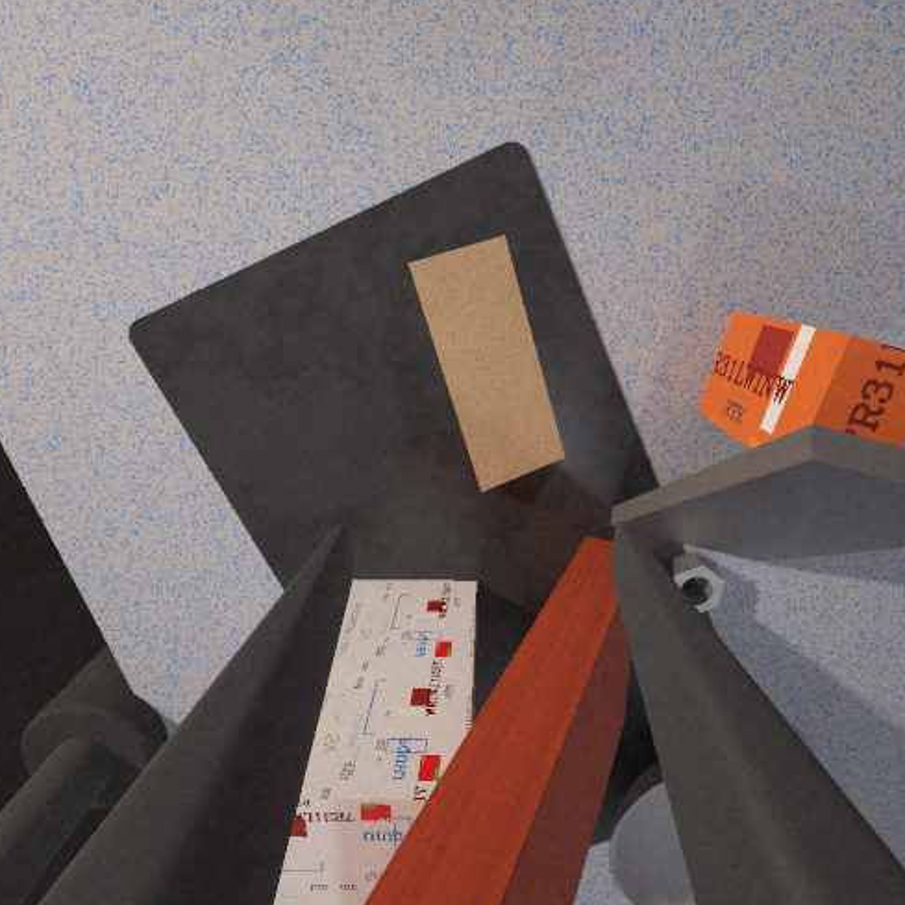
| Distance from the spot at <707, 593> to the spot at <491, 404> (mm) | 187 mm |
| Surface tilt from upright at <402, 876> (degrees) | 0° |
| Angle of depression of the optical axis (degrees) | 70° |
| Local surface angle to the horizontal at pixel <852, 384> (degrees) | 0° |
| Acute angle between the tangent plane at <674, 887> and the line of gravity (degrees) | 35° |
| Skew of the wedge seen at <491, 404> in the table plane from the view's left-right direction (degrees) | 73° |
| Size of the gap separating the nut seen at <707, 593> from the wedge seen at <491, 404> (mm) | 100 mm |
